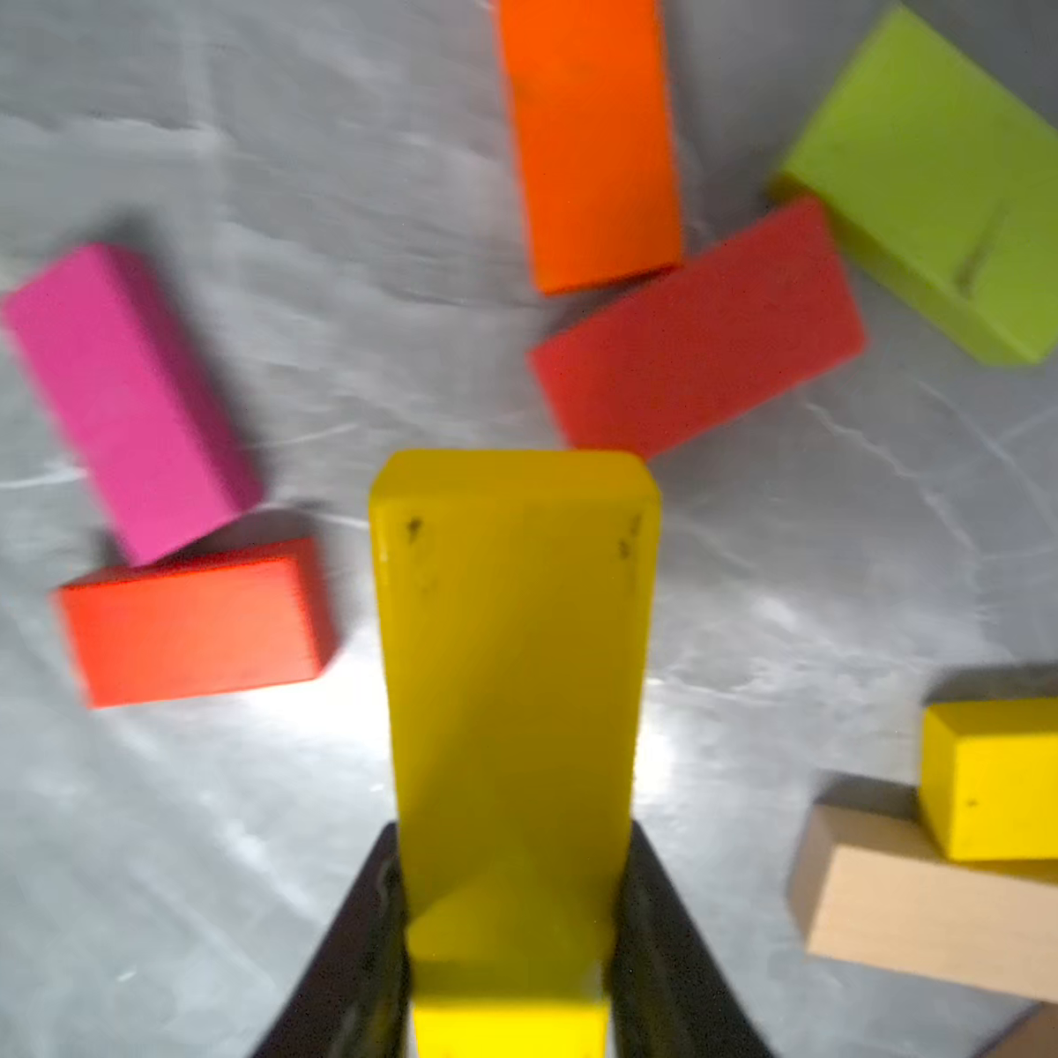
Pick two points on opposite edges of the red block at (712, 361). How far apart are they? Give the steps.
Physical span ~ 2.9 cm
Edge pixels: (669, 274), (739, 414)
Span in the image = sqrt((739 - 669)**2 + (414 - 274)**2) = 157 px
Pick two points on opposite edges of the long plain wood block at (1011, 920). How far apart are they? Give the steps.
Physical span ~ 3.1 cm
Edge pixels: (998, 991), (1023, 864)
Span in the image = sqrt((1023 - 998)**2 + (991 - 864)**2) = 129 px
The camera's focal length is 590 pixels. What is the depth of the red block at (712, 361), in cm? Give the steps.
Distance from the camera = focal length * physical span / span in the image = 590 * 2.9 / 157 = 10.9 cm
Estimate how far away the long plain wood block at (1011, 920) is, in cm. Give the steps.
Distance from the camera = focal length * physical span / span in the image = 590 * 3.1 / 129 = 14.2 cm
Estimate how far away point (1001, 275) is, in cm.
11.2
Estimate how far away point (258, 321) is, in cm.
13.7
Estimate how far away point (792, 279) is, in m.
0.114
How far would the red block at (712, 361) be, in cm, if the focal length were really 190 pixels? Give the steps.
Distance from the camera = focal length * physical span / span in the image = 190 * 2.9 / 157 = 3.5 cm
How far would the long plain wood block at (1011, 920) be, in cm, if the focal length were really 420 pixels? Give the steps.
Distance from the camera = focal length * physical span / span in the image = 420 * 3.1 / 129 = 10.1 cm
